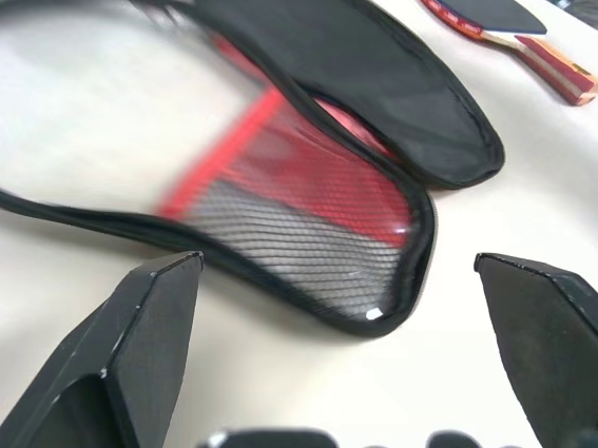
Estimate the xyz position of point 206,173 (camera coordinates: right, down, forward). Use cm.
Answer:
(-4.7, -2.5, 21.0)

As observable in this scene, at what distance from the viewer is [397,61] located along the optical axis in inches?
13.06

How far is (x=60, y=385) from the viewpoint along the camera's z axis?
0.186 feet

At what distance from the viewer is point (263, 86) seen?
27.1 centimetres

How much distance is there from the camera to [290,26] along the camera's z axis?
317 mm

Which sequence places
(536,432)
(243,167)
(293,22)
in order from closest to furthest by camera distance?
(536,432)
(243,167)
(293,22)

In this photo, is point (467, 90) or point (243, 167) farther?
point (467, 90)

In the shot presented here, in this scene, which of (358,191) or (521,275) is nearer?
(521,275)

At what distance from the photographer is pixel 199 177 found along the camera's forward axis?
0.206 metres

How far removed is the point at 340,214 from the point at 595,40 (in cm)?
50.4

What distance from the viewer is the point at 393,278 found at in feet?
0.637

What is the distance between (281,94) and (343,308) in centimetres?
14.9

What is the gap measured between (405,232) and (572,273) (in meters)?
0.141

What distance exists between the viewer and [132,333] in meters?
0.064

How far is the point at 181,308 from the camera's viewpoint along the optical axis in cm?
8.9

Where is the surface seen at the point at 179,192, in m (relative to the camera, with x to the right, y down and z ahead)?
(-0.056, -0.015, 0.197)

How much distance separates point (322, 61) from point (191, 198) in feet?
0.527

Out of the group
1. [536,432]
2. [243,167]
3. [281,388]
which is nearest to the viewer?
[536,432]

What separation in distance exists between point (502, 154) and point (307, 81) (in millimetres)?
142

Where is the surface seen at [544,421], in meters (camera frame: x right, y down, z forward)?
(0.045, 0.036, 0.074)

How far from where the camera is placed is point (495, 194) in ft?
0.850

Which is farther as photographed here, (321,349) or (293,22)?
(293,22)

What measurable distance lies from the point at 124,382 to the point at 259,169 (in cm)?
16.8
